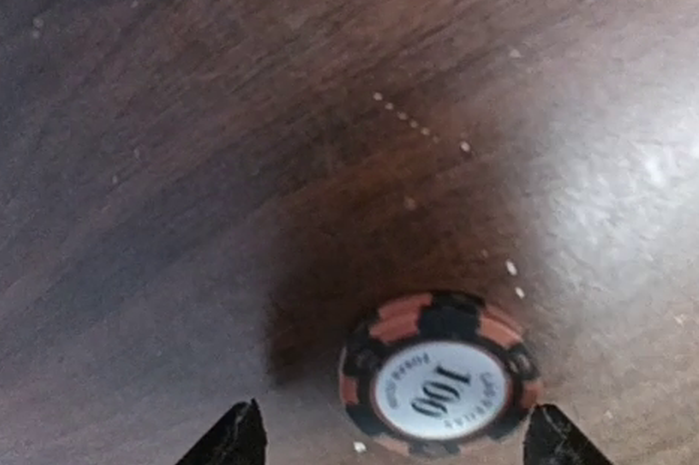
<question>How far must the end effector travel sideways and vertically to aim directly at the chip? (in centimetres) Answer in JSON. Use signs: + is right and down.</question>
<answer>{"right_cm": 0.8, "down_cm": -1.6}</answer>
